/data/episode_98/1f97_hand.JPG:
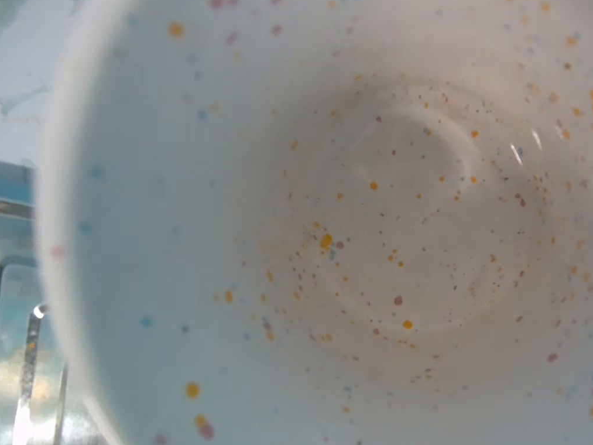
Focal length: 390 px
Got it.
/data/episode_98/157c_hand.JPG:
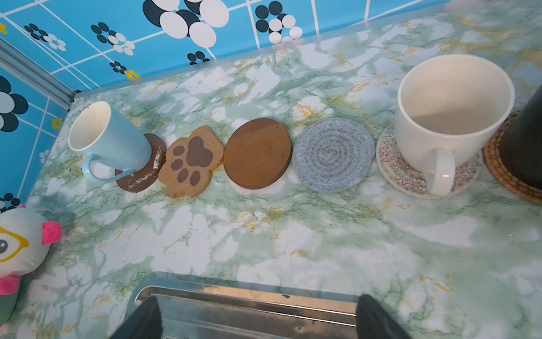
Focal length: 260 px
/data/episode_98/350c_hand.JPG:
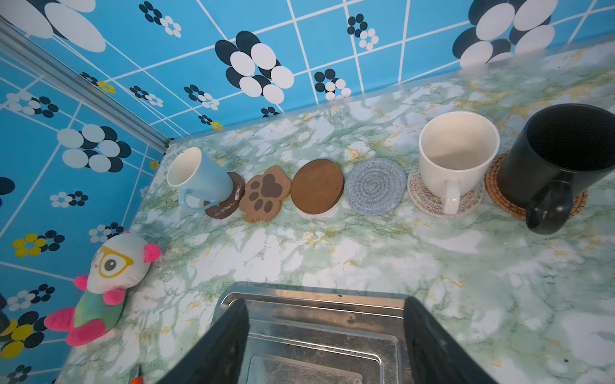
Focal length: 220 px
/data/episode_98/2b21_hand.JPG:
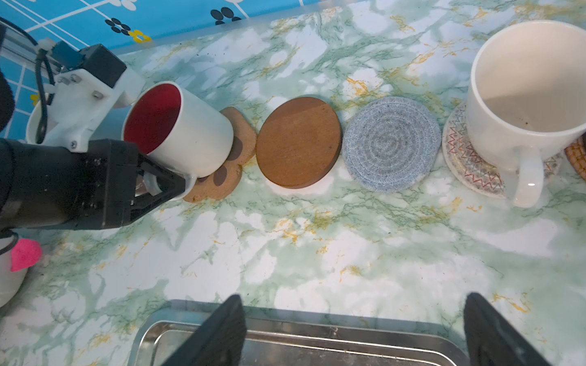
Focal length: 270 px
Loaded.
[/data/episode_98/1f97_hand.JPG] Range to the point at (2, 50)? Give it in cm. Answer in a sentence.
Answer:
Its depth is about 29.0 cm.
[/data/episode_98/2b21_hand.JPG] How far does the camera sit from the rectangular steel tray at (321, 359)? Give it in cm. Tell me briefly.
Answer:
Depth: 26.6 cm.
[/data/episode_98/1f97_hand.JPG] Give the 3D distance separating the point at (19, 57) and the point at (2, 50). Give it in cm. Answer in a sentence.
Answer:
I'd say 1.0 cm.
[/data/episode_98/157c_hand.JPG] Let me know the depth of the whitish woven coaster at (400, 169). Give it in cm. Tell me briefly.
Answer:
32.7 cm.
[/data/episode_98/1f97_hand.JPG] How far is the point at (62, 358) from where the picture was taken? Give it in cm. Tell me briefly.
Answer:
Looks like 27.3 cm.
